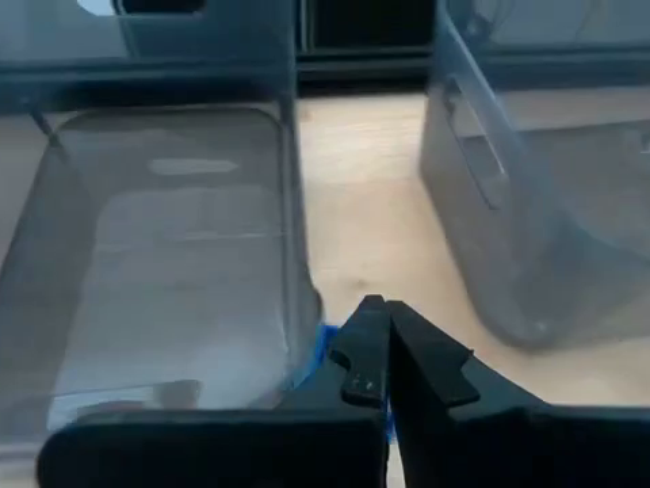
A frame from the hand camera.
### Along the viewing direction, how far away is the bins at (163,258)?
The bins at (163,258) sits 19.9 cm from the camera.

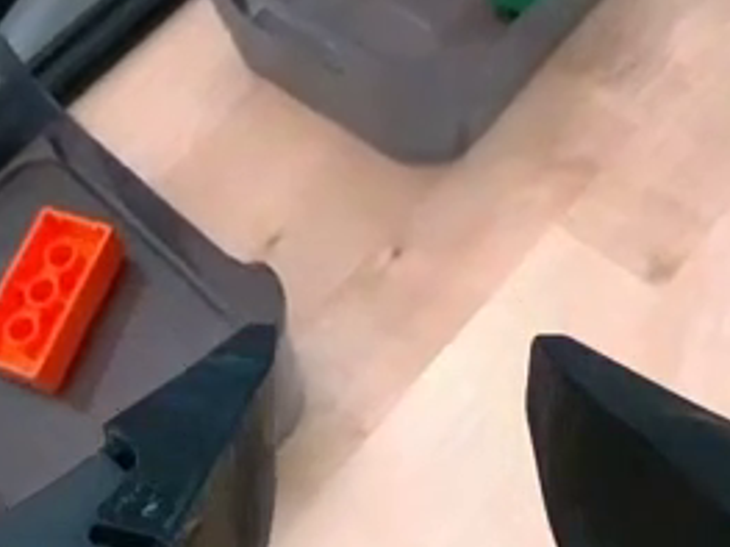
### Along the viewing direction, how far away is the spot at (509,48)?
The spot at (509,48) sits 33.5 cm from the camera.

